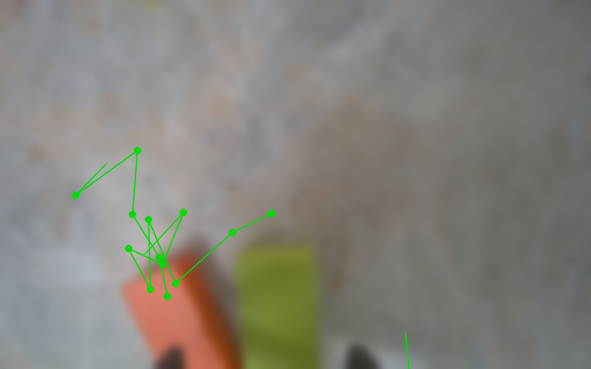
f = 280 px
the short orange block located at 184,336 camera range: 11 centimeters
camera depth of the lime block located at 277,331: 10 centimeters
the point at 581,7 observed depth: 10 centimeters
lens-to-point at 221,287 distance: 12 centimeters
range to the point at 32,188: 12 centimeters
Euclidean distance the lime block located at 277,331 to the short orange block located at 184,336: 4 centimeters
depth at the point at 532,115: 11 centimeters
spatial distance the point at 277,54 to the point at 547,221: 11 centimeters
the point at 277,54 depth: 11 centimeters
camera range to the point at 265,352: 11 centimeters
